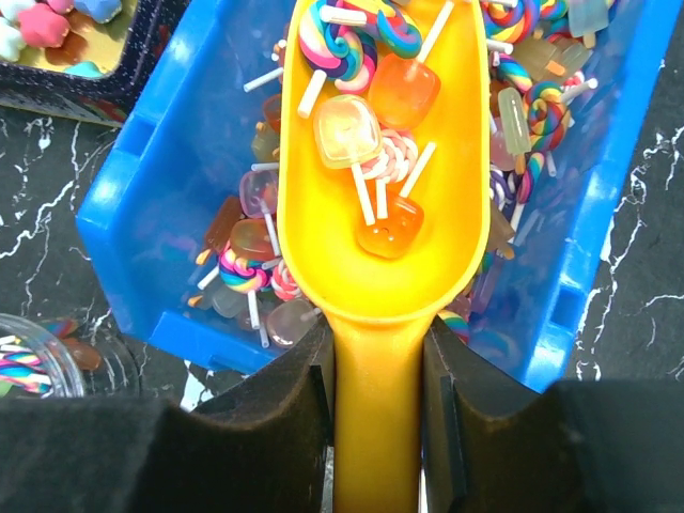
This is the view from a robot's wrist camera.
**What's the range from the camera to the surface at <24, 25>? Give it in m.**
0.265 metres

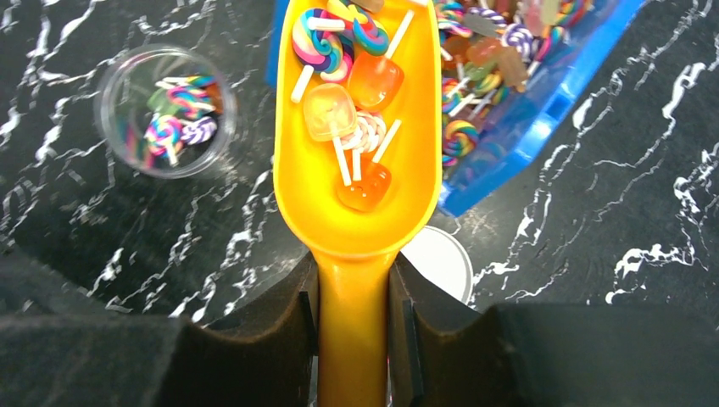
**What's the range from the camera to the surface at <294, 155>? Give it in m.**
0.137 metres

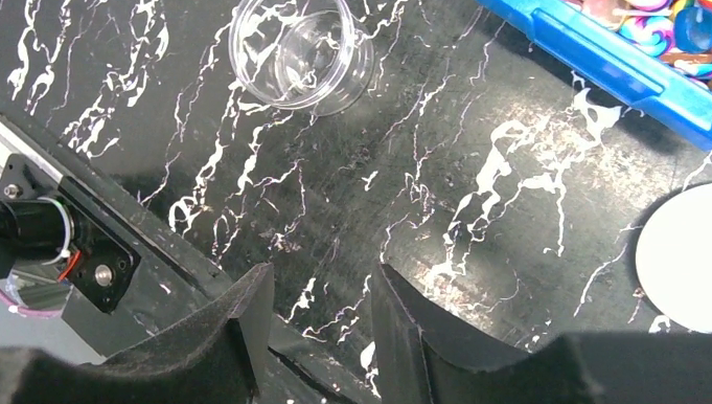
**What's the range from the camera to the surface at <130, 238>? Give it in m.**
0.410 metres

